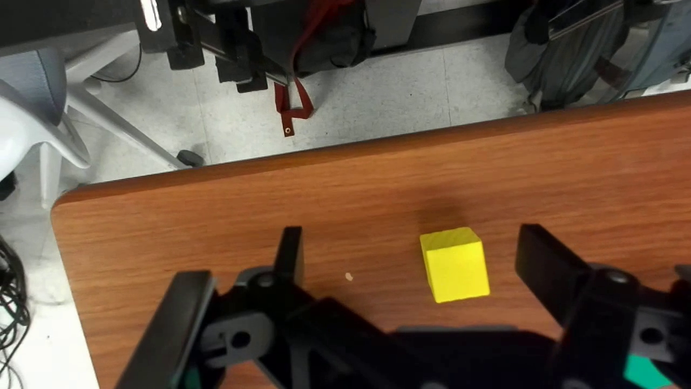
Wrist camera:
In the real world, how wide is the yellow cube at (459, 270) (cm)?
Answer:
about 3.1 cm
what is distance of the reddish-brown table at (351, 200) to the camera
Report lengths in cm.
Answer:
about 23.7 cm
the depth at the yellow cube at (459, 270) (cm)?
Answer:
about 21.0 cm
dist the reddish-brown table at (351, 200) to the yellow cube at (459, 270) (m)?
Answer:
about 0.073 m
